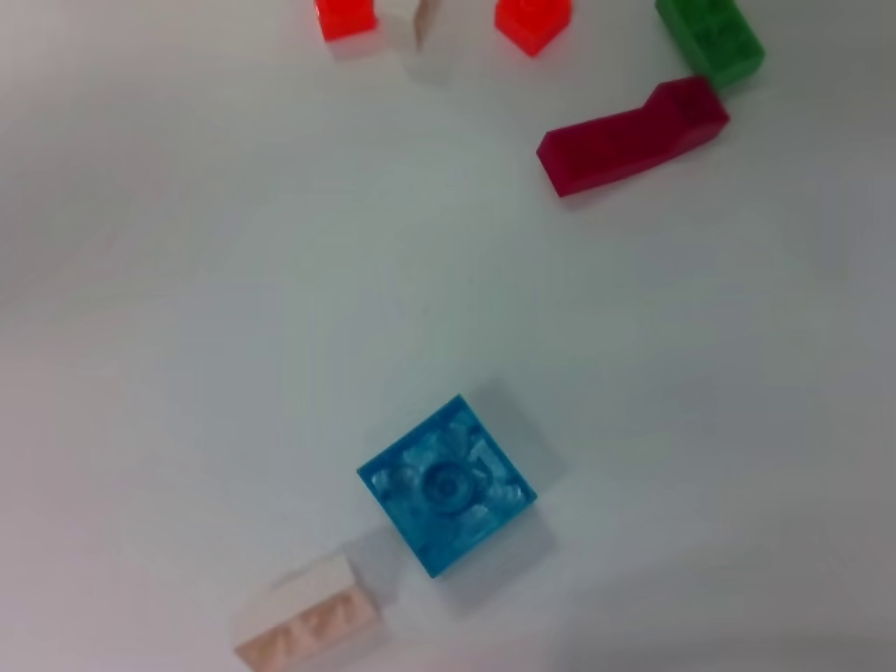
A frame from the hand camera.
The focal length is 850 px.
Operator: Taking the blue block seen at (450, 489) as the fixed target, in which direction, right or left, must the green block seen at (714, 35) travel within the frame?
Robot: Left.
Operator: If someone slid the dark red block seen at (590, 154) over to the blue block seen at (450, 489), would it travel up or down in the frame?
Robot: Down.
Operator: is the dark red block seen at (590, 154) down or up from the green block seen at (714, 35) in the photo? one word answer
Robot: Down.
Operator: Which direction, right or left, would a robot push the blue block seen at (450, 489) to get it to the dark red block seen at (590, 154)?
Robot: Right.
Operator: Is the dark red block seen at (590, 154) narrow enough to fit between fingers with a 3.5cm opening? (Y/N)
Robot: Y.
Operator: Is the blue block seen at (450, 489) narrower than a width of 1cm? (Y/N)
Robot: N.
